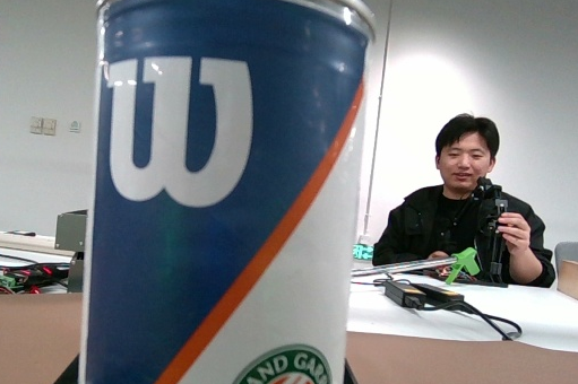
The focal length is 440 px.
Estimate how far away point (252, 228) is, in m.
0.088
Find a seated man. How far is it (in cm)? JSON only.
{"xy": [442, 220], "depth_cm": 142.2}
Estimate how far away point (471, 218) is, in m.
1.370
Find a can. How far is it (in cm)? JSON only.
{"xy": [231, 62], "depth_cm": 8.5}
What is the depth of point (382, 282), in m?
0.981
